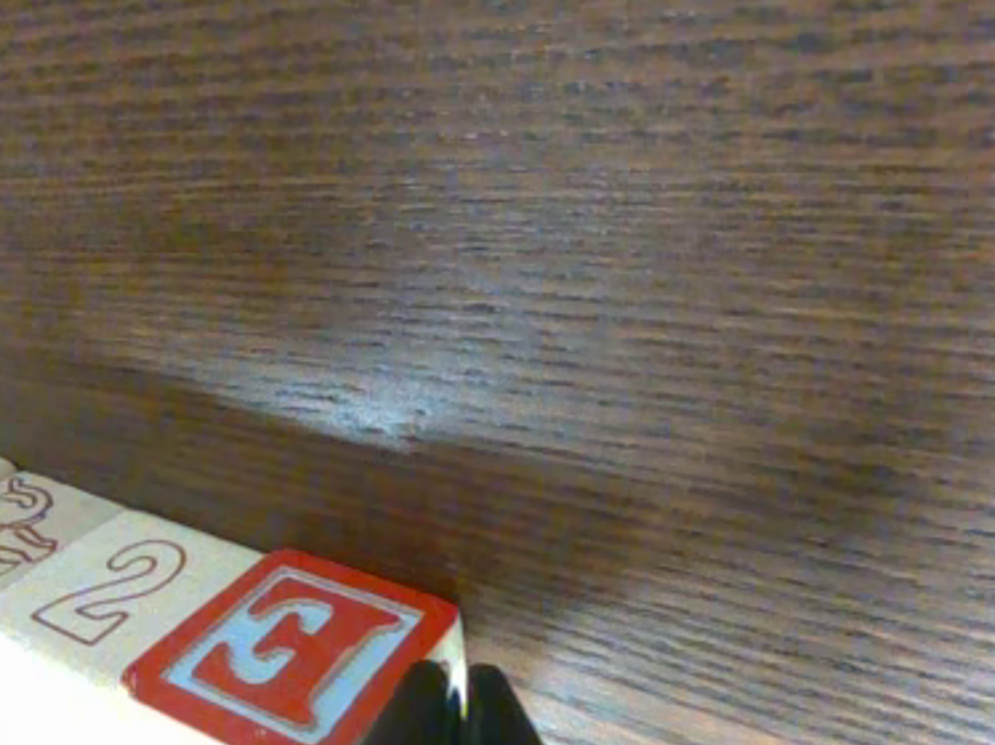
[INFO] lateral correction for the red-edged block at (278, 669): Left
